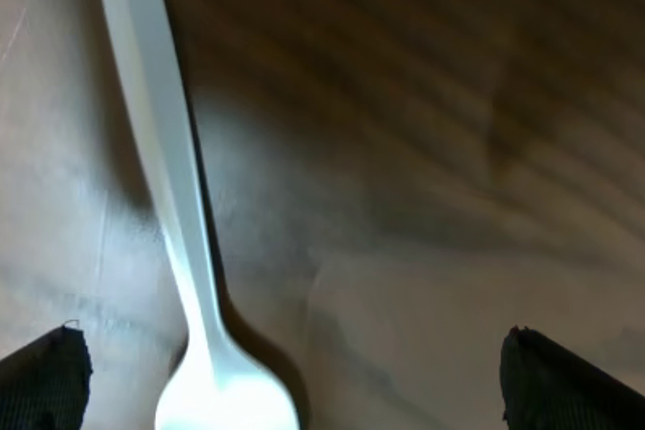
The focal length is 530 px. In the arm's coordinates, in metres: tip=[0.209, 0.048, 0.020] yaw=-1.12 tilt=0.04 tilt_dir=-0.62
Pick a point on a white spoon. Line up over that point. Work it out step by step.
White spoon: pixel (226, 412)
Going straight down, the gripper lands at: (281, 253)
Gap right in the picture ~ -0.015 m
Gap up in the picture ~ -0.053 m
Picture right, in the arm's axes = (cos(yaw), sin(yaw)) = (cos(-1.12), sin(-1.12)) = (0.436, -0.900)
Picture up, in the arm's axes = (-sin(yaw), cos(yaw)) = (0.900, 0.436)
Move = gap right * picture right + gap up * picture up = -0.015 * (0.436, -0.900) + (-0.053) * (0.900, 0.436) = (-0.054, -0.010) m
New position = tip + move = (0.209, 0.048) + (-0.054, -0.010) = (0.155, 0.038) m
Length of the move = sqrt((-0.054)**2 + (-0.010)**2) = 0.055 m
Lined up before moving (within 0.02 m)? 0.055 >= 0.02, so no
